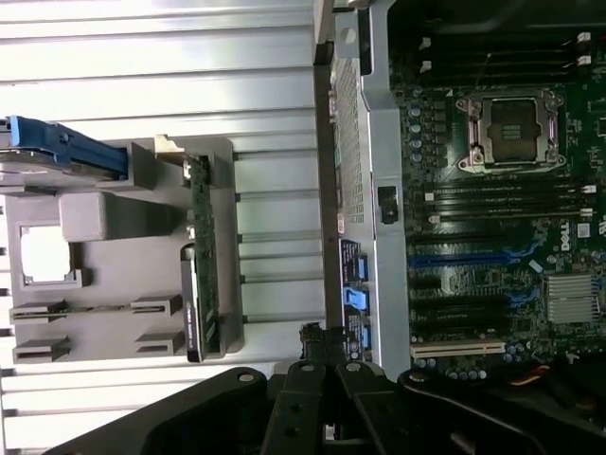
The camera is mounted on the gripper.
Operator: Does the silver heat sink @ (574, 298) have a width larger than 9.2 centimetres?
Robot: No
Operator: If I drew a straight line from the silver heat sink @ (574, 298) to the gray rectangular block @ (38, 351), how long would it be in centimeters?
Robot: 49.5 centimetres
